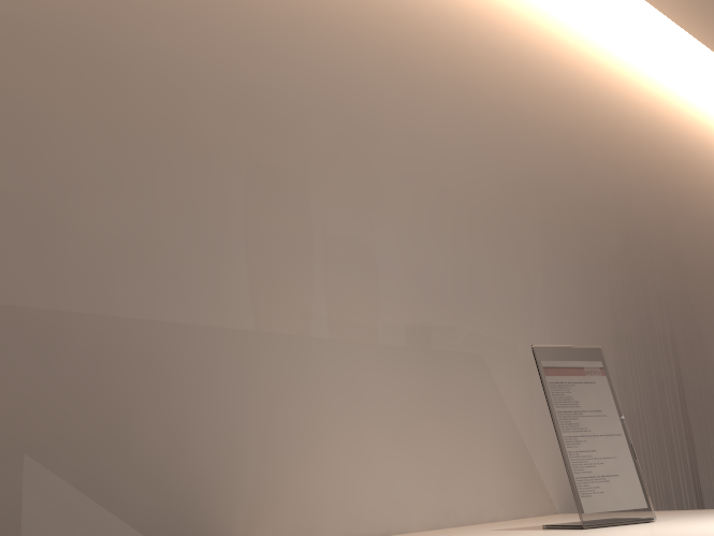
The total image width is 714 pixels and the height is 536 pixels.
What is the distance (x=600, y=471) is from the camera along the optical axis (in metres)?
1.70

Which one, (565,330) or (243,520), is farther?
(565,330)

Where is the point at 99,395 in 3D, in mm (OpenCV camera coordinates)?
(-378, 187, 1430)

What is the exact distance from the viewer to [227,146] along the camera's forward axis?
1707 millimetres

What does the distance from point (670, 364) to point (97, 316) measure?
78.8 inches

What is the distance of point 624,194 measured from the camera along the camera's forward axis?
9.48 ft

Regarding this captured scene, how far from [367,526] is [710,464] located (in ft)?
5.33

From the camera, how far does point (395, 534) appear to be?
185cm

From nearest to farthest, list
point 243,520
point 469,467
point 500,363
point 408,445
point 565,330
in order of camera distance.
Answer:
point 243,520 < point 408,445 < point 469,467 < point 500,363 < point 565,330

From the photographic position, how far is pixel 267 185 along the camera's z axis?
69.5 inches

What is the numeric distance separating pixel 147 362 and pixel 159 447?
0.13 m

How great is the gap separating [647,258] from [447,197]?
3.38ft

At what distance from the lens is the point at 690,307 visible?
10.2 ft

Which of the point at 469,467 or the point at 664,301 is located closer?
the point at 469,467

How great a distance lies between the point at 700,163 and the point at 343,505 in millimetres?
2253

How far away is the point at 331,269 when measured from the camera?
1850 millimetres

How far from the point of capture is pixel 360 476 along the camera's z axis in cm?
180

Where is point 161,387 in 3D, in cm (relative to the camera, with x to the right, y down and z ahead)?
(-30, 19, 151)

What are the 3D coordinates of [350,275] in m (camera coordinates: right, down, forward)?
(-0.01, 0.01, 1.89)

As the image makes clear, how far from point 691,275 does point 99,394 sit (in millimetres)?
2303

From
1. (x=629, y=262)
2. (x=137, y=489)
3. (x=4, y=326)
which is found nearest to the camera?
(x=4, y=326)

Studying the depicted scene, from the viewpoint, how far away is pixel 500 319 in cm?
225

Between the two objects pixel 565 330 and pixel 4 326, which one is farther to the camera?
pixel 565 330
